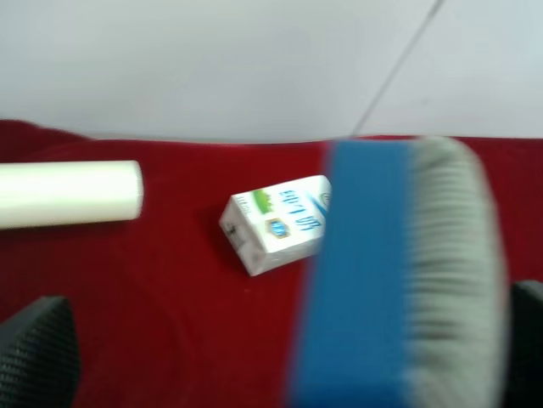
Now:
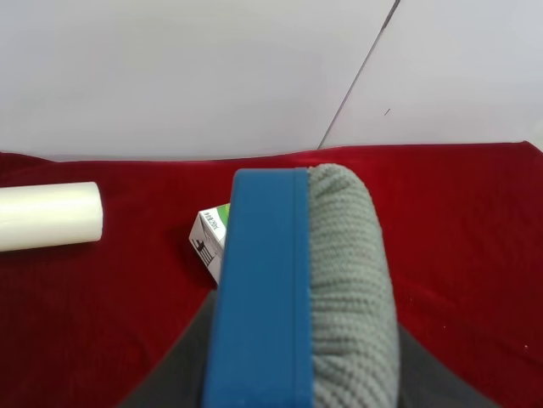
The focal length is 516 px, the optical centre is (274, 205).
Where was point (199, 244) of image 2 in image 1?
[230, 228]
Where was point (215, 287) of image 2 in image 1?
[245, 272]
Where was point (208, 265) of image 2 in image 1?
[238, 250]
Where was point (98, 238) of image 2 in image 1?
[134, 217]
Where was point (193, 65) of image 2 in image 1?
[233, 47]
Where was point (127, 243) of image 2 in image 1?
[160, 223]
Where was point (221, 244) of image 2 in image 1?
[256, 228]
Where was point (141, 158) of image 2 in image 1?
[175, 139]
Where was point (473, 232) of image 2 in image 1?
[506, 229]
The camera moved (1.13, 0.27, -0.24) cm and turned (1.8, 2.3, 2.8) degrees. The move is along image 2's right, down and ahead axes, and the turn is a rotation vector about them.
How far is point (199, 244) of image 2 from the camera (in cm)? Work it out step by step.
In image 1: (230, 228)
Lens distortion: small
Corrected for the turn = (230, 228) rotated by (-1.8, -2.3, -2.8) degrees = (211, 247)
Shift in x = 211 - 199 = 12 px
Pixels from centre = 211 - 274 = -63 px
Depth = (focal length * move right - pixels from centre * move ahead) / shift = (516 * 1.13 - (-63) * (-0.24)) / 12 = (583.08 - 15.12) / 12 = 567.96 / 12 = 47.3 cm
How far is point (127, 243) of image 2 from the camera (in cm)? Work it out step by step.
In image 1: (160, 223)
Lens distortion: small
Corrected for the turn = (160, 223) rotated by (-1.8, -2.3, -2.8) degrees = (139, 246)
Shift in x = 139 - 127 = 12 px
Pixels from centre = 139 - 274 = -135 px
Depth = (focal length * move right - pixels from centre * move ahead) / shift = (516 * 1.13 - (-135) * (-0.24)) / 12 = (583.08 - 32.4) / 12 = 550.68 / 12 = 45.9 cm
